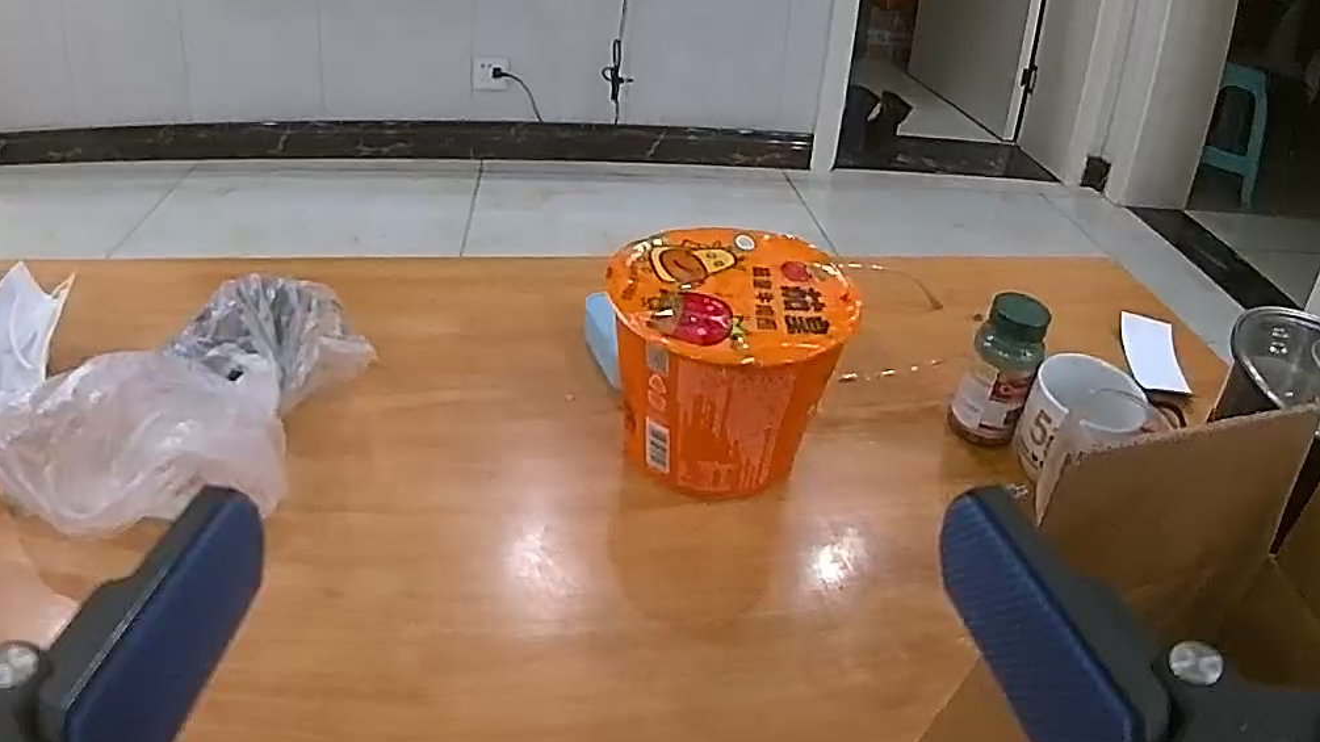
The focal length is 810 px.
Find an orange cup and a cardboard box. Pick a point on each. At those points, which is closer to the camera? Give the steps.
Orange cup: pixel (734, 325), depth ≈ 40.6 cm
Cardboard box: pixel (1172, 520), depth ≈ 22.0 cm
Depths: 22.0 < 40.6
Answer: cardboard box
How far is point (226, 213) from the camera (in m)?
1.738
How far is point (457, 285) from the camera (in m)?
0.619
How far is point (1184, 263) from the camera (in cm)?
183.1
